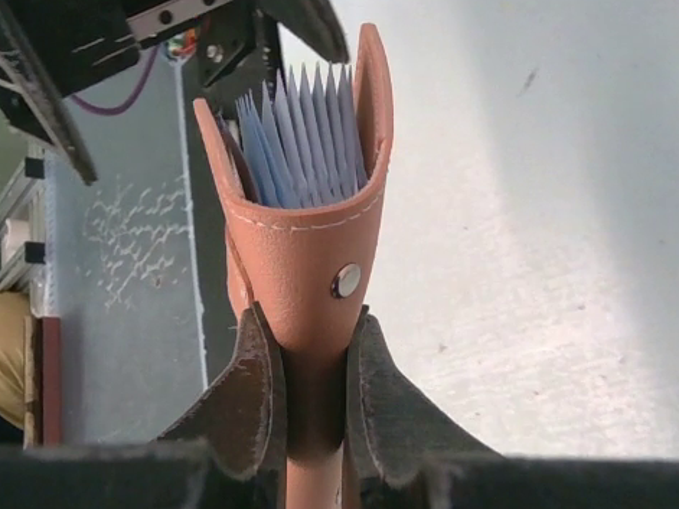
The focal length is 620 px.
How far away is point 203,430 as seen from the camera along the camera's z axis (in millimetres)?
81

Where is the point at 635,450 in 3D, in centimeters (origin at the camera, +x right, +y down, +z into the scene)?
(11.3, 7.5, 23.8)

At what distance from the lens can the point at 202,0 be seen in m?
0.260

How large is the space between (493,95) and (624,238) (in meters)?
0.096

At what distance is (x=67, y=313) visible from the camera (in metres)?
0.722

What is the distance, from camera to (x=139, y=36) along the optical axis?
0.257m

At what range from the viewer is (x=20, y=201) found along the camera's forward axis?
88.3 cm

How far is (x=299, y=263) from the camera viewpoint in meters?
0.101

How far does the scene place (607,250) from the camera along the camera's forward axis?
0.831ft

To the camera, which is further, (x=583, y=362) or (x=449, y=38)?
(x=449, y=38)

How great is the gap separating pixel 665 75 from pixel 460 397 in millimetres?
165

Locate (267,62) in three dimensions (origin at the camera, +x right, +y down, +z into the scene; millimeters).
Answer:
(-53, -139, 450)

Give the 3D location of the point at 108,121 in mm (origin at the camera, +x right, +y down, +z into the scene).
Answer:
(-253, -145, 673)

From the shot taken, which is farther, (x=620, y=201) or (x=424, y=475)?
(x=620, y=201)

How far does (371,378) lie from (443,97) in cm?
25.0

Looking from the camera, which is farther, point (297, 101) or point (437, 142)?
point (437, 142)

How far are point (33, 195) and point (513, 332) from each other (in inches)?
30.88

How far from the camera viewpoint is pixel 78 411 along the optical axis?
667 millimetres

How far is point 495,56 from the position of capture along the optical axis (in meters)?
0.302

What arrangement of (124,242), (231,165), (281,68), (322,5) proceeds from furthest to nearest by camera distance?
(124,242) → (281,68) → (322,5) → (231,165)

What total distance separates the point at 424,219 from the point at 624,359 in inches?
4.82

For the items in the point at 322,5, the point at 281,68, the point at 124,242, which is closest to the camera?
the point at 322,5

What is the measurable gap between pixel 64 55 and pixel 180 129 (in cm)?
29.9
